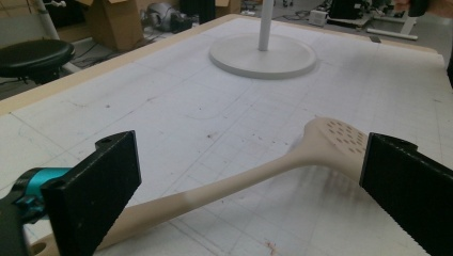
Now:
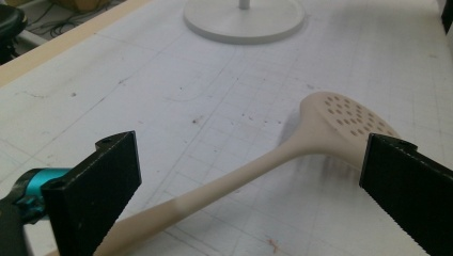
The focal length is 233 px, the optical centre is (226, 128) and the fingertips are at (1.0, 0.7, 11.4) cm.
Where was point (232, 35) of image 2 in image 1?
[250, 70]
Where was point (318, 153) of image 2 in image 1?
[318, 164]
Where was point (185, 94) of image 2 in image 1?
[203, 114]
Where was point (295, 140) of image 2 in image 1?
[297, 152]
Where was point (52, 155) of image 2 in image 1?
[83, 151]
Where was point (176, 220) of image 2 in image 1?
[183, 211]
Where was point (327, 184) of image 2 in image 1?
[328, 200]
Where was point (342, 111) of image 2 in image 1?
[343, 133]
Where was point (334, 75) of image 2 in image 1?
[341, 109]
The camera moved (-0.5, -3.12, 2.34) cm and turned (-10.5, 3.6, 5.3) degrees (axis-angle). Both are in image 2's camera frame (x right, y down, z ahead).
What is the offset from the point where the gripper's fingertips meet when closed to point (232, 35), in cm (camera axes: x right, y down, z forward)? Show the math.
Match in image 1: (250, 70)
Lens distortion: small
With the camera's turn undone = (250, 70) rotated by (10.5, -3.6, -5.3) degrees = (229, 21)
Parallax in y = 21 - 35 = -14 px
Pixels from centre = 21 - 128 = -107 px
Depth = (focal length · move down - pixels from centre · move ahead) / parallax = (233 · (-3.12) - (-107) · 2.34) / (-14) = (-726.96 - (-250.38)) / (-14) = -476.58 / (-14) = 34.0 cm
Right of the camera = (x - centre x) · depth / focal length = (232 - 226) · 34.0 / 233 = 0.9 cm
Down from the camera = (y - centre y) · depth / focal length = (35 - 128) · 34.0 / 233 = -13.6 cm
From the fingertips = (right, down, depth) - fingertips = (0.9, -13.6, 34.0) - (1.0, 0.7, 11.4) = (-0.1, -14.3, 22.6) cm
Between the fingers? no
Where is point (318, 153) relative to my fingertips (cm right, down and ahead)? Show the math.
Match in image 1: (318, 164)
Lens distortion: small
With the camera's turn undone = (318, 164) rotated by (10.5, -3.6, -5.3) degrees = (302, 113)
Parallax in y = 113 - 153 = -40 px
Pixels from centre = 113 - 128 = -15 px
Depth = (focal length · move down - pixels from centre · move ahead) / parallax = (233 · (-3.12) - (-15) · 2.34) / (-40) = (-726.96 - (-35.1)) / (-40) = -691.86 / (-40) = 17.3 cm
Right of the camera = (x - centre x) · depth / focal length = (318 - 226) · 17.3 / 233 = 6.8 cm
Down from the camera = (y - centre y) · depth / focal length = (153 - 128) · 17.3 / 233 = 1.9 cm
From the fingertips = (right, down, depth) - fingertips = (6.8, 1.9, 17.3) - (1.0, 0.7, 11.4) = (5.8, 1.2, 5.9) cm
Between the fingers? no
